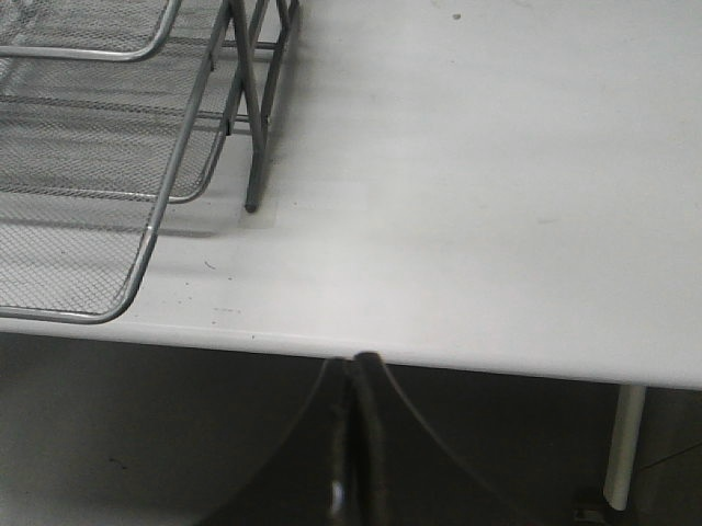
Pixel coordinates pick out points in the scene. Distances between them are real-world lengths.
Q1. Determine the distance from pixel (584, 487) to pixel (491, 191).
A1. Close to 77.0 cm.

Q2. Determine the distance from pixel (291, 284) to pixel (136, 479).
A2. Close to 82.9 cm.

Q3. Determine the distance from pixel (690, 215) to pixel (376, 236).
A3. Close to 25.5 cm.

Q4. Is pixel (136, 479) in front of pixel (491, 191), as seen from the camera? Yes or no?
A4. No

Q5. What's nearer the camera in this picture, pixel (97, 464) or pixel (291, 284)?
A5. Should be pixel (291, 284).

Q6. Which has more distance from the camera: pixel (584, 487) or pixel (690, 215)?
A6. My answer is pixel (584, 487).

